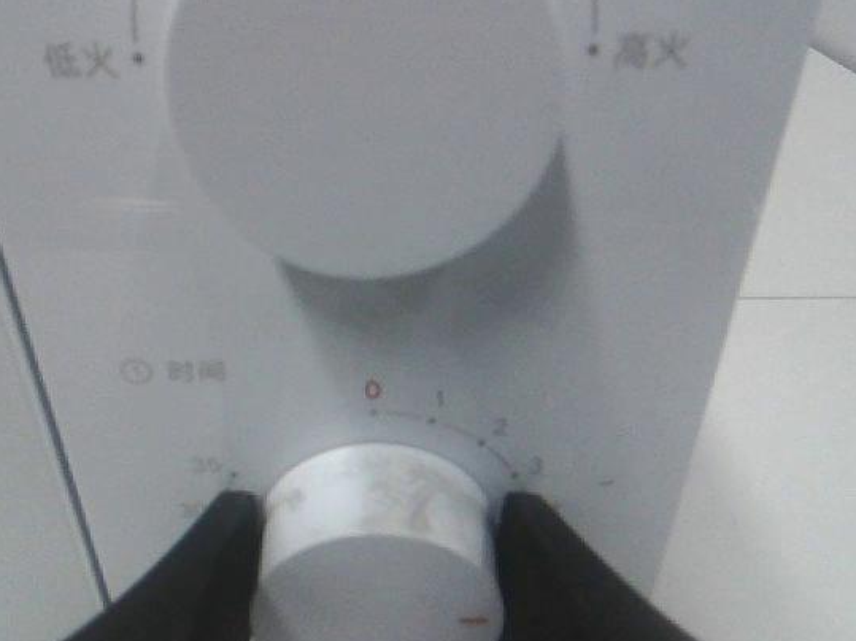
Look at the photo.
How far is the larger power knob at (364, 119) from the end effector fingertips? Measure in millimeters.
72 mm.
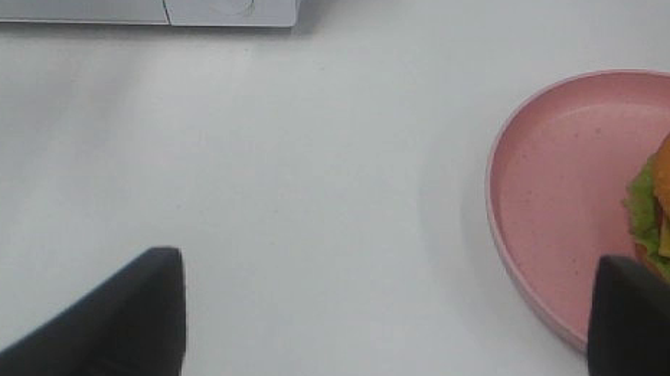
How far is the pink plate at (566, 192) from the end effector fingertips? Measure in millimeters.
324 mm.
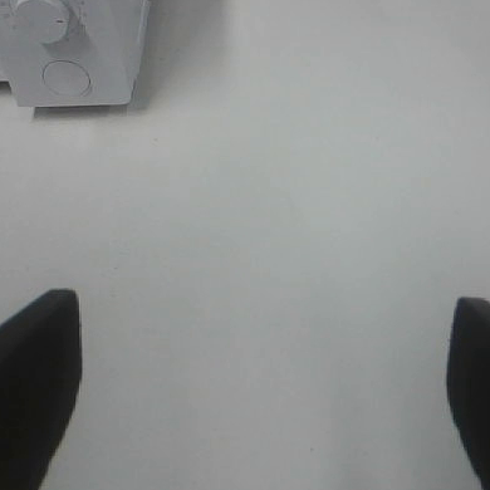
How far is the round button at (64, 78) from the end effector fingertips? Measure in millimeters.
423 mm.
